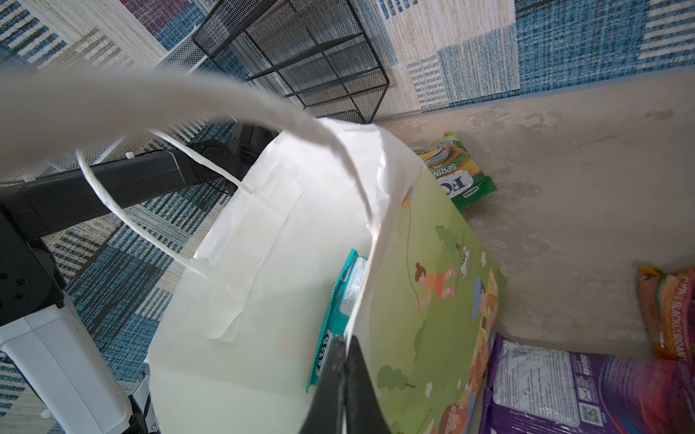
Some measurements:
Checking the surface at (487, 74) against the surface at (140, 48), the one with less depth is the surface at (487, 74).
The surface at (387, 103) lies at roughly 63.1 centimeters from the camera.
The camera depth at the surface at (220, 201) is 72.3 centimeters.
The straight-line distance between the surface at (577, 60) and the surface at (140, 48) is 86.9 centimeters.
Comparing the surface at (471, 76) with the surface at (577, 60), the nearer to the camera is the surface at (577, 60).
The direct distance between the surface at (109, 408) and the surface at (387, 103) works out to 72.2 centimeters.
From the lens, the surface at (109, 408) is about 30.9 centimeters away.
